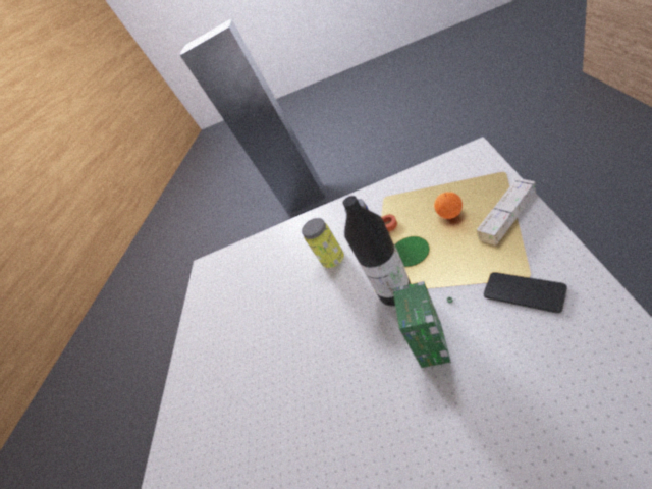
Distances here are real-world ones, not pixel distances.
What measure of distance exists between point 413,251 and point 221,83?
146.9cm

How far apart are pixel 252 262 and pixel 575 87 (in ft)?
7.120

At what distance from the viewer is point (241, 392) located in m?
0.888

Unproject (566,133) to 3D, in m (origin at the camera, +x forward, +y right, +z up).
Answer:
(1.898, 1.270, 0.582)

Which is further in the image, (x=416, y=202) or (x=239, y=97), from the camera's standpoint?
(x=239, y=97)

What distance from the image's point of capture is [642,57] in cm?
171.7

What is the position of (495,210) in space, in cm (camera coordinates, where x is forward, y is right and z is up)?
(88.1, 41.5, 8.3)

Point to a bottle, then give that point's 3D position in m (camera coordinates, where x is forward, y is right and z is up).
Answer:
(374, 250), at (0.728, 0.098, -0.011)

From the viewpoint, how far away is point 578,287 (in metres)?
0.718

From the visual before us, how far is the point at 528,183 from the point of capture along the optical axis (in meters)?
0.893

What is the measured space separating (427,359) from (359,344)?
0.176m

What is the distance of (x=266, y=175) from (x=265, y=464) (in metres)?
1.771

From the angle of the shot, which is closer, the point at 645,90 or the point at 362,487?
the point at 362,487

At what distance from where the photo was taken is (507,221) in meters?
0.859

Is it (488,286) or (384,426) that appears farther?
(488,286)

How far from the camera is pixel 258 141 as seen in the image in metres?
2.100

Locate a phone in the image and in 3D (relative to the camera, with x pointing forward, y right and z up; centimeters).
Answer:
(526,291), at (74.6, 41.5, -9.8)

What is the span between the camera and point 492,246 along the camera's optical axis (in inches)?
33.96

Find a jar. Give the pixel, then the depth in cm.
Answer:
(322,242), 96.6 cm

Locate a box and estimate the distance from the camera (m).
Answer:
(506, 211), 0.865 m

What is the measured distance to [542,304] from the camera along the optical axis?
2.350 ft
